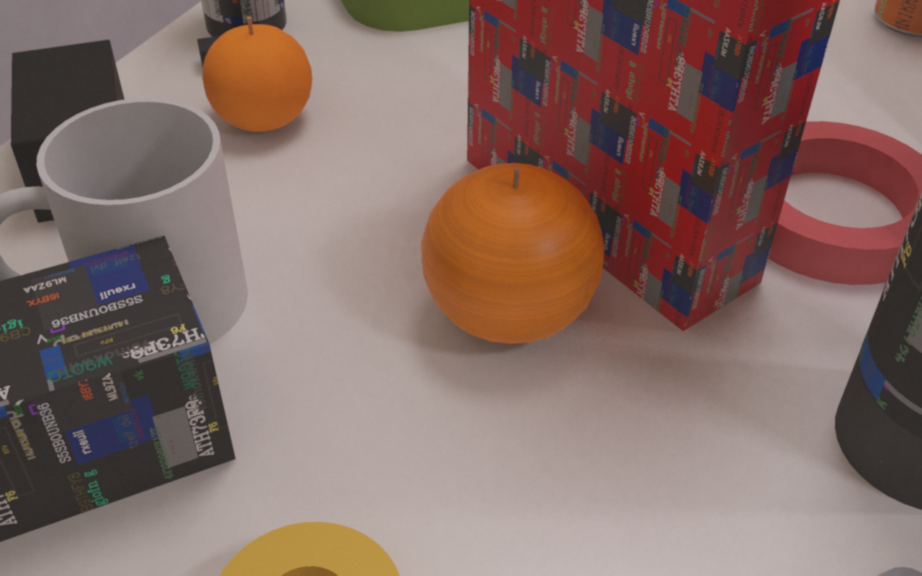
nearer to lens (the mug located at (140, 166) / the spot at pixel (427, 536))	the spot at pixel (427, 536)
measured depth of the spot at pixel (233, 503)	44 cm
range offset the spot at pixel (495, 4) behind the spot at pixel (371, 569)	12 cm
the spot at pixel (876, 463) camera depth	44 cm
